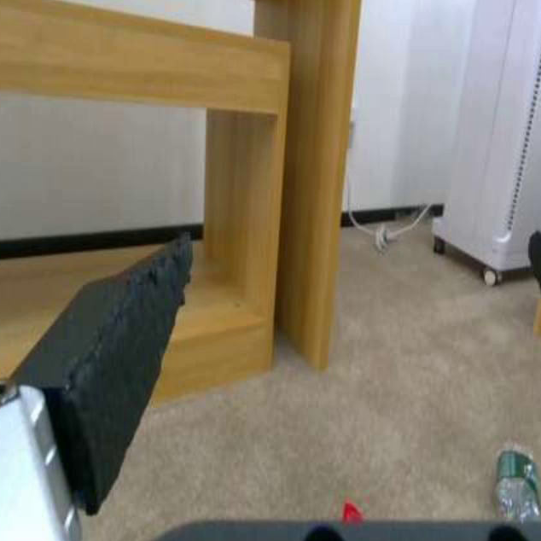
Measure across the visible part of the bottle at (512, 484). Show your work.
Real size ~ 7.4 cm
Opposite edges: (494, 486), (539, 482)
Apparent size = sqrt((539 - 494)**2 + (486 - 482)**2) = 45 px
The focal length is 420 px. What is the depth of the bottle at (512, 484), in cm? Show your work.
Distance = focal length * real size / apparent size = 420 * 7.4 / 45 = 69.1 cm
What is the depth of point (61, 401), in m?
0.072
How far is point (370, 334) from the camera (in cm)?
108.0
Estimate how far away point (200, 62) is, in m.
0.658
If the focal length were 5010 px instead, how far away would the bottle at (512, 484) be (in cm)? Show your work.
Distance = focal length * real size / apparent size = 5010 * 7.4 / 45 = 823.9 cm
